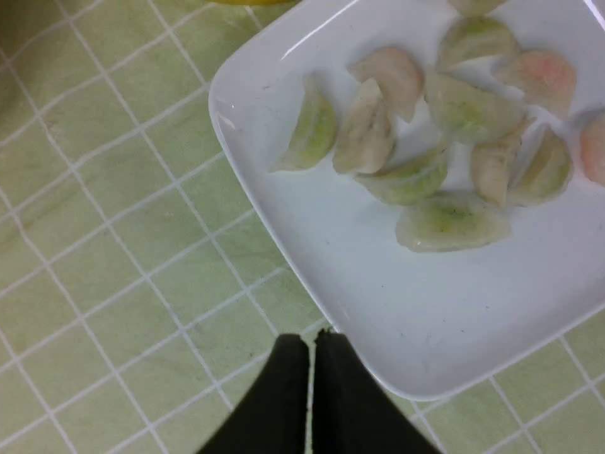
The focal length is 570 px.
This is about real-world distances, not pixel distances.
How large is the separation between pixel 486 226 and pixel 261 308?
0.455ft

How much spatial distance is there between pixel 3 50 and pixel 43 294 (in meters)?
0.152

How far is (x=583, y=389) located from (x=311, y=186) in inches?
8.00

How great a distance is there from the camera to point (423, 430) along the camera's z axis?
0.343 m

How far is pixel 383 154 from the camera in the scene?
0.323 metres

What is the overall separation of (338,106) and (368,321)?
12.8cm

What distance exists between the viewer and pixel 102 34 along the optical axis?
350mm

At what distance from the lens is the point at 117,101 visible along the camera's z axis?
13.75 inches

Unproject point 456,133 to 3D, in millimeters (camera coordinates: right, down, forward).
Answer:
(86, -52, 319)

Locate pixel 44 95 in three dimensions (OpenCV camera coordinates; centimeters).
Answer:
(-15.8, -8.0, 35.0)

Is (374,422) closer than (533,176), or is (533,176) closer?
(374,422)

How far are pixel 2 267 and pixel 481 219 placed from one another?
0.942 ft

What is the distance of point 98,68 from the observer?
13.77 inches

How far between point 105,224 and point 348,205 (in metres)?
0.148

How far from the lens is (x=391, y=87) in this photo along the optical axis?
1.069 feet

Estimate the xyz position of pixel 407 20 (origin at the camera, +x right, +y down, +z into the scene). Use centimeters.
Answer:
(6.2, -12.2, 33.9)

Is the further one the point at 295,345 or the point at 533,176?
the point at 533,176

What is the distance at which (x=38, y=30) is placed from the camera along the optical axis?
0.351 meters

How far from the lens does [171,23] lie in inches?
13.76

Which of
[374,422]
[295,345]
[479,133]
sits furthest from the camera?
[479,133]

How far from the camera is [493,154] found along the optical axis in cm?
31.9

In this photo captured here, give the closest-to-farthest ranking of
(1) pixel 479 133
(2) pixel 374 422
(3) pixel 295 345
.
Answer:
(2) pixel 374 422 → (3) pixel 295 345 → (1) pixel 479 133

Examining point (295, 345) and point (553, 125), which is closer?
point (295, 345)
